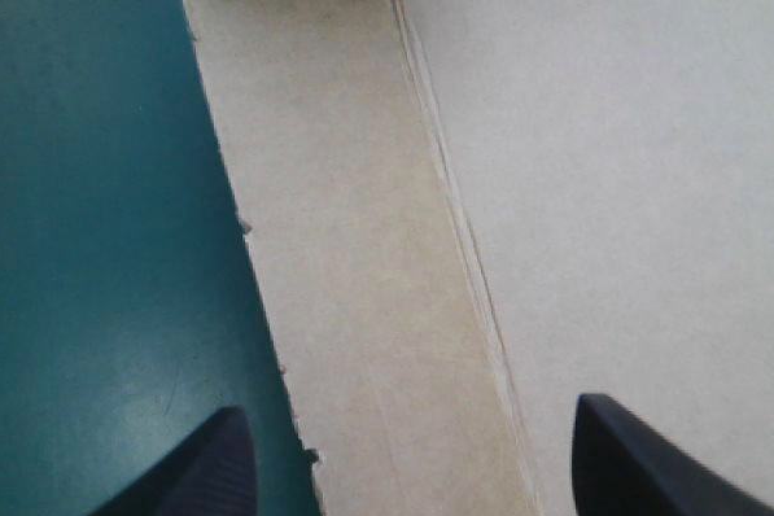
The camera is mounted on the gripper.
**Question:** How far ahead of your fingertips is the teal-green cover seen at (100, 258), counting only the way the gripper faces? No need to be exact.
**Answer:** 0.18 m or so.

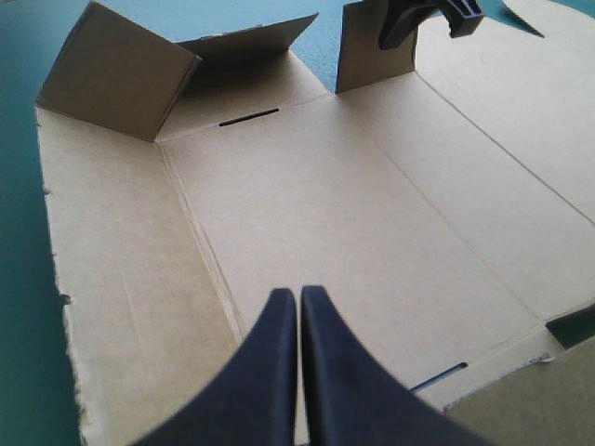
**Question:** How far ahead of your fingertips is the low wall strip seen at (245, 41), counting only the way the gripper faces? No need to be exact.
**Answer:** 0.37 m or so.

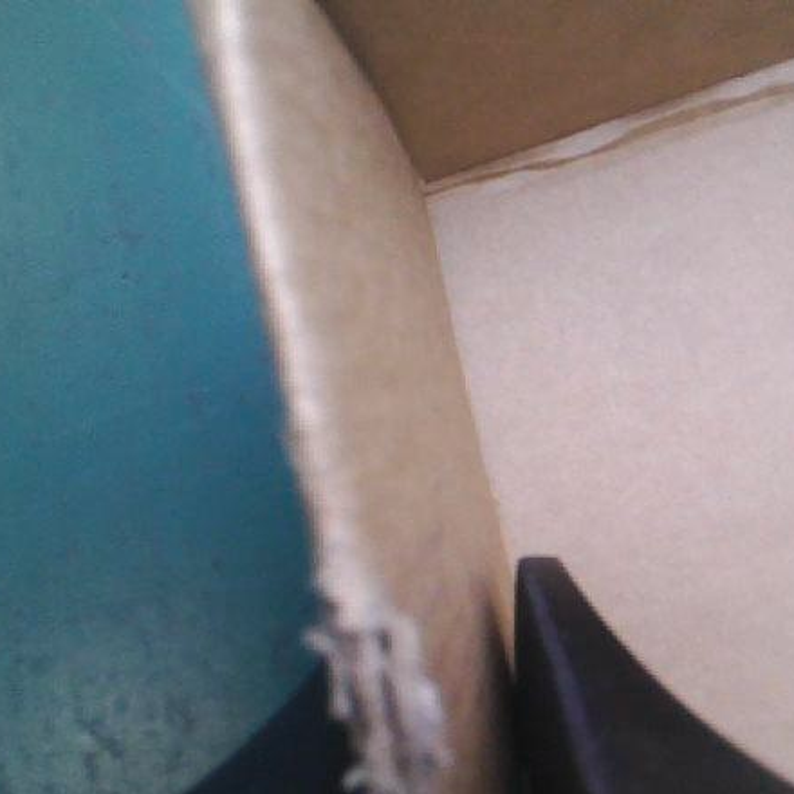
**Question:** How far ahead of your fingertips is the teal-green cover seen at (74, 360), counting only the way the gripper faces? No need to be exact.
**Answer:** 0.07 m or so.

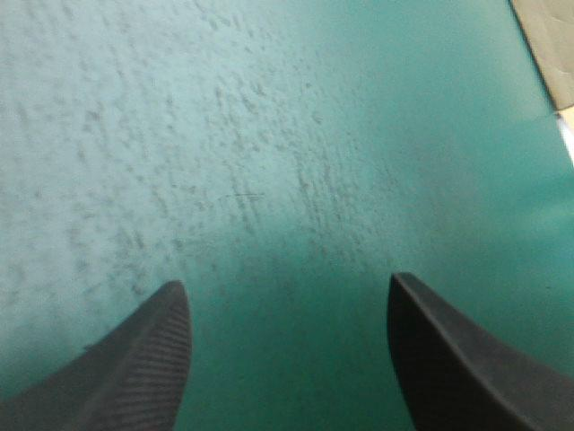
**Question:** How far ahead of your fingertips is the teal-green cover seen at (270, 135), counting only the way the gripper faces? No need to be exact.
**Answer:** 0.17 m or so.

